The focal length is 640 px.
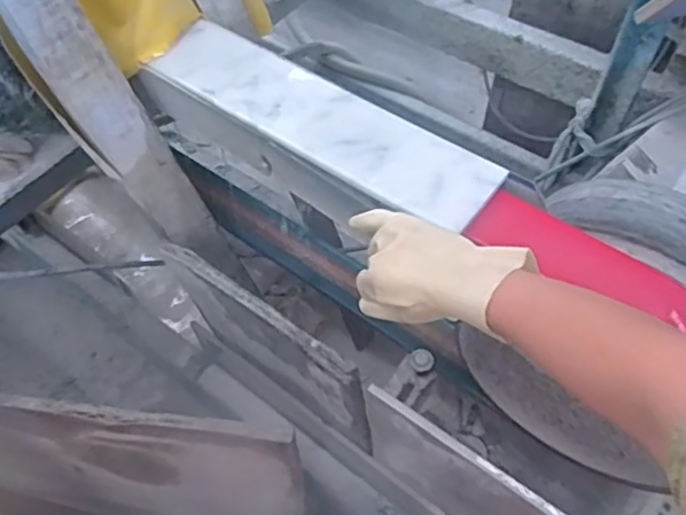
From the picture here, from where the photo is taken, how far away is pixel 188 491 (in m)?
0.849

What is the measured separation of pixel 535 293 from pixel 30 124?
53.8 cm

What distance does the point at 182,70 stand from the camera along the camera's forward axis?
28.04 inches

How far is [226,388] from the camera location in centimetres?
113.1

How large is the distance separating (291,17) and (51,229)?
0.791m

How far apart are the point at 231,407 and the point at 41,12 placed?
29.08 inches

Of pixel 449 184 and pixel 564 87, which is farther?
pixel 564 87

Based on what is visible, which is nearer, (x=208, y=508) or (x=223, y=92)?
(x=223, y=92)

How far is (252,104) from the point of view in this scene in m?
0.671

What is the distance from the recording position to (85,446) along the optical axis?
756mm

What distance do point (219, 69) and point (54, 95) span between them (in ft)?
0.595

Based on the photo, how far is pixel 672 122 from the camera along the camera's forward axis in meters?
0.951

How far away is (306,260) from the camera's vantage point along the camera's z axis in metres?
0.923

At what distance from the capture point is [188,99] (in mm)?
710

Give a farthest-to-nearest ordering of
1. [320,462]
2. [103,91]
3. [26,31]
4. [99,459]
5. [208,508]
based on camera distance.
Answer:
[320,462], [208,508], [99,459], [103,91], [26,31]

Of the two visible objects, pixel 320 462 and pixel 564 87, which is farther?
pixel 564 87

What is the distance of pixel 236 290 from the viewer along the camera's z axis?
2.458ft

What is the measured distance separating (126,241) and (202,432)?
36.14 inches

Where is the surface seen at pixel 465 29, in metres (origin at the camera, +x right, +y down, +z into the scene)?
(0.241, -0.454, 1.259)

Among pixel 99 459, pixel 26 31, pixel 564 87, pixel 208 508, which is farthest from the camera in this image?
pixel 564 87

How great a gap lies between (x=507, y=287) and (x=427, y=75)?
1.510 metres

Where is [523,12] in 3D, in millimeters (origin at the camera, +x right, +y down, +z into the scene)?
(396, -541, 1401)

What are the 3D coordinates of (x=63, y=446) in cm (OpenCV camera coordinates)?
(-33.0, 22.2, 75.7)
